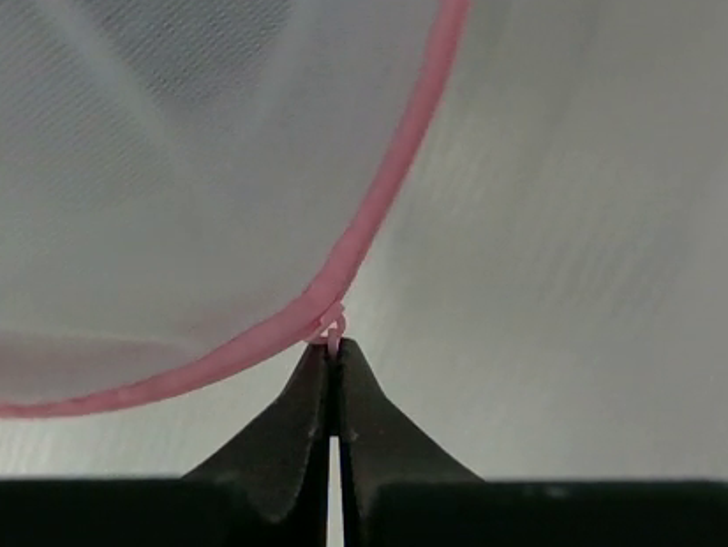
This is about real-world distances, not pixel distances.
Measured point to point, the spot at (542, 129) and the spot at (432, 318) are 61 millimetres apart.
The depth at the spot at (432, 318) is 203 millimetres.
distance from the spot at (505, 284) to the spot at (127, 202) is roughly 108 millimetres
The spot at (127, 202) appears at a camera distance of 186 millimetres.
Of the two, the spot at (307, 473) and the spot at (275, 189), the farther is the spot at (275, 189).
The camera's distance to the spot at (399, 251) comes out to 195 millimetres.
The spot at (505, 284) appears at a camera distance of 200 millimetres.
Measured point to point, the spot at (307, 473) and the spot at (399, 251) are 120 millimetres apart.
